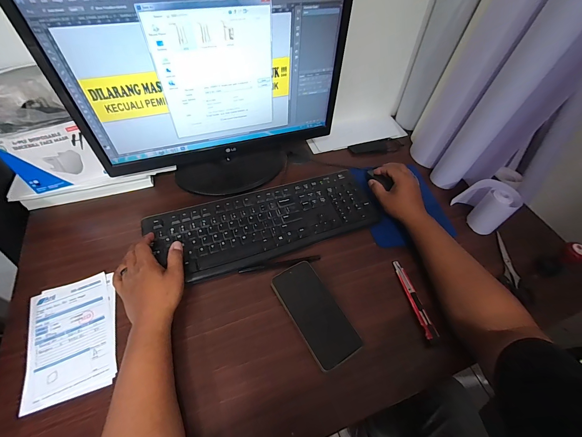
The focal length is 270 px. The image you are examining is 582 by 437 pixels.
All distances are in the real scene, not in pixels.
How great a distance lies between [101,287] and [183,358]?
0.18 metres

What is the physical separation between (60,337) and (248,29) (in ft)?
1.74

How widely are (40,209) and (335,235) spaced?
572mm

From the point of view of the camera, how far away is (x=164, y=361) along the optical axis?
1.144 ft

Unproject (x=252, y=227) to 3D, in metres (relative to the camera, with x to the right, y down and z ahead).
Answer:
(-0.073, 0.017, 0.510)

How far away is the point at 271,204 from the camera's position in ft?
1.79

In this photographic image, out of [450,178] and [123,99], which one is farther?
[450,178]

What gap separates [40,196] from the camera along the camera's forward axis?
1.631 ft

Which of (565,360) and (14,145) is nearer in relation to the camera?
(14,145)

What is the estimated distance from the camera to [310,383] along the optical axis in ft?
1.26

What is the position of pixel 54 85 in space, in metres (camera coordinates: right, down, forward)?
(-0.316, -0.178, 0.362)

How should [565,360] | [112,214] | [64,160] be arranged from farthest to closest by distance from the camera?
1. [565,360]
2. [112,214]
3. [64,160]

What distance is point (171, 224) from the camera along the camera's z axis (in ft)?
1.65

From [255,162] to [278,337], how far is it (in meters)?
0.39

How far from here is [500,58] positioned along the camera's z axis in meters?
0.46

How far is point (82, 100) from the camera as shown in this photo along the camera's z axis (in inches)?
15.23

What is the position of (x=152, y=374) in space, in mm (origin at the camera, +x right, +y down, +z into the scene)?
(-167, 188, 326)

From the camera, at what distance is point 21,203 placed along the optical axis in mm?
504

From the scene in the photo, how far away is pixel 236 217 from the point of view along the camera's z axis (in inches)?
20.57

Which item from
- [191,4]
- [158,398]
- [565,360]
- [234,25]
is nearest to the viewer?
[158,398]

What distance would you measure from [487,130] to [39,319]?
838 mm

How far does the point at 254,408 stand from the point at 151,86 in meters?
0.49

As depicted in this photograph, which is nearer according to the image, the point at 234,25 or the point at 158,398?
the point at 158,398
